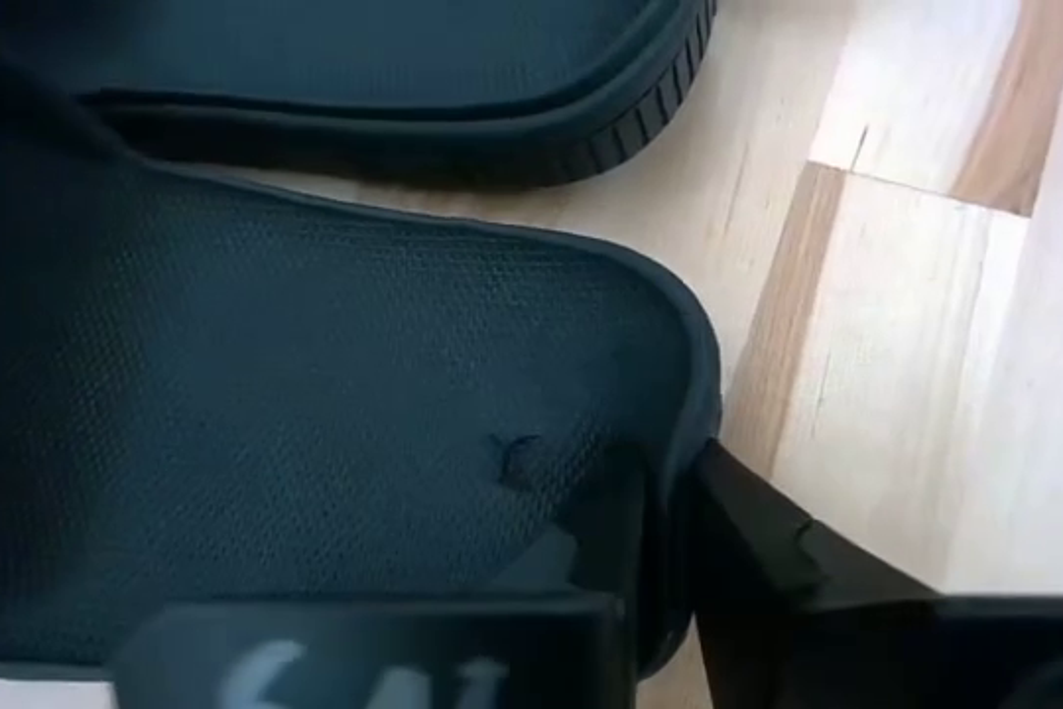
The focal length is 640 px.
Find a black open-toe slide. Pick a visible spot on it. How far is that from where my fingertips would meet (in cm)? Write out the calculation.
Where the fingertips would meet: pixel (668, 472), depth ≈ 11.0 cm
Black open-toe slide: pixel (510, 91), depth ≈ 11.2 cm
Forward = object depth − fingertip depth = 11.2 − 11.0 = 0.2 cm
Right of the fingertips ≈ -2.7 cm
Down from the fingertips ≈ -6.6 cm
Total distance = √(forward² + right² + down²) = √(0.2² + (-2.7)² + (-6.6)²) = 7.1 cm
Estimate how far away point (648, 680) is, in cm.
10.1
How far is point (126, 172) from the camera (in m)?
0.13
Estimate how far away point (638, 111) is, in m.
0.11
